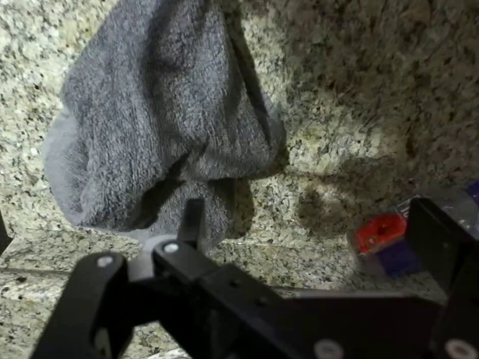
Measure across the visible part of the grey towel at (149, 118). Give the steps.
Physical span ≈ 13.2 cm
Edge pixels: (104, 20), (177, 179)
Apparent span = √((177 − 104)² + (179 − 20)²) = 175 px
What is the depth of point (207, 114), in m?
0.27
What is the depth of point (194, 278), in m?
0.10
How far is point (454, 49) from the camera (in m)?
0.39
